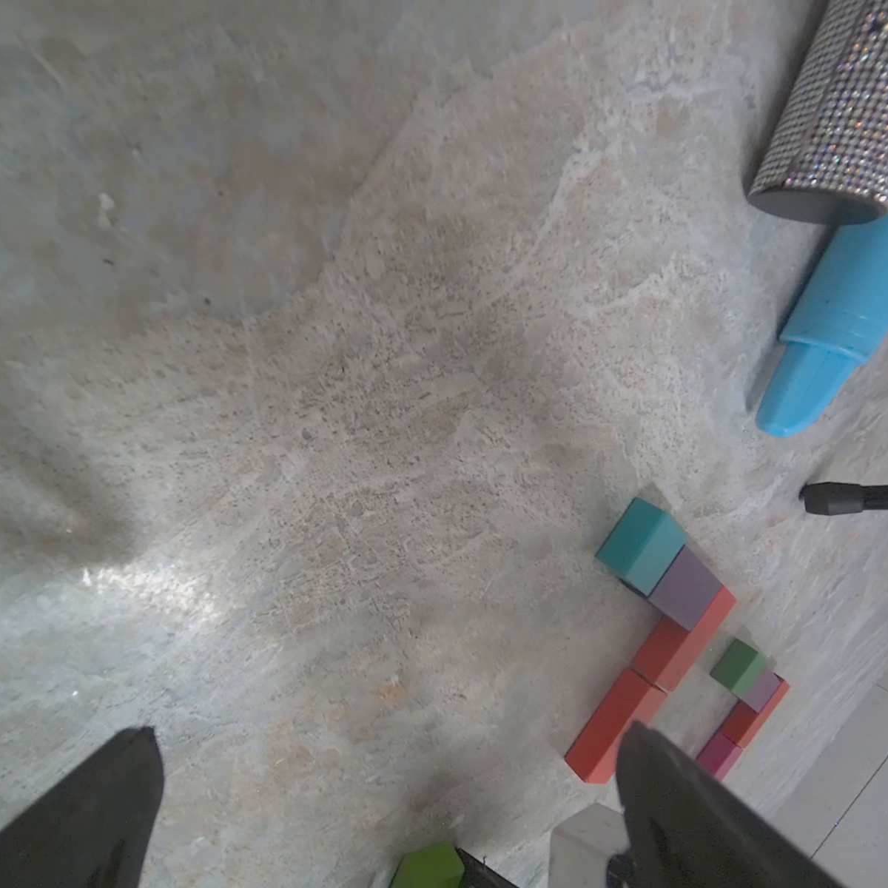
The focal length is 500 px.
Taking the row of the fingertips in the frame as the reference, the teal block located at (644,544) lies above it.
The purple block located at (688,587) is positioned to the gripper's right.
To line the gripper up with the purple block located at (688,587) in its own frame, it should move 13.9 cm right and 6.5 cm down.
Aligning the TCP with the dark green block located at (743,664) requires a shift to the right.
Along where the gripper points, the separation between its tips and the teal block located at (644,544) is 10.3 cm.
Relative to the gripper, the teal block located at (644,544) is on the right.
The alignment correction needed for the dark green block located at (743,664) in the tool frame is 22.9 cm right and 16.6 cm down.
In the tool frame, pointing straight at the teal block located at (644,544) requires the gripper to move down.
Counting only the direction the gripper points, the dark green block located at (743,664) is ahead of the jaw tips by 16.9 cm.
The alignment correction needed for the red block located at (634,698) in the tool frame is 12.7 cm right and 13.1 cm down.
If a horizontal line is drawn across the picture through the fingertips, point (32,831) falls below it.
